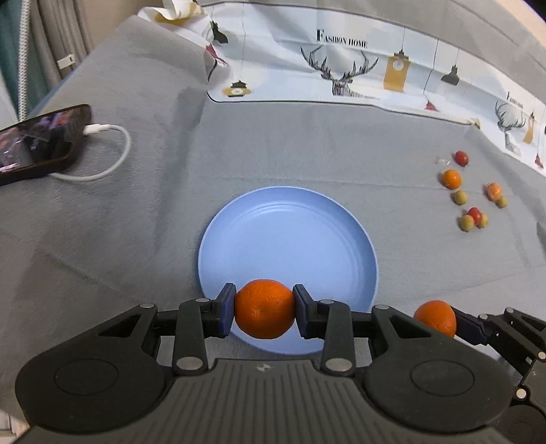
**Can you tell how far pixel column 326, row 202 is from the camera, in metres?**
It's roughly 0.311m from the lens.

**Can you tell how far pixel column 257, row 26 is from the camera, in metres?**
It's roughly 0.417m from the lens.

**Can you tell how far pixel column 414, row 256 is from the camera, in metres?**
It's roughly 0.309m from the lens.

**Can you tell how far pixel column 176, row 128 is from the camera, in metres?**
It's roughly 0.292m from the lens.

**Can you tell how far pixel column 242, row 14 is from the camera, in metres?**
It's roughly 0.393m from the lens.

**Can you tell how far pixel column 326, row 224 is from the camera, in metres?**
It's roughly 0.309m from the lens.

